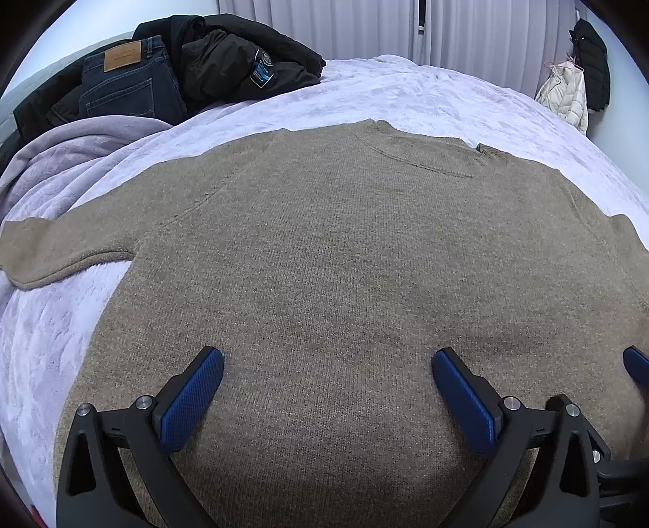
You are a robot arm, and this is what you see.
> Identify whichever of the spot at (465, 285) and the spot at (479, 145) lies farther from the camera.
The spot at (479, 145).
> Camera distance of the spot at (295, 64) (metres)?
0.392 m.
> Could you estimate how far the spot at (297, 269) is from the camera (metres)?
0.126 m.
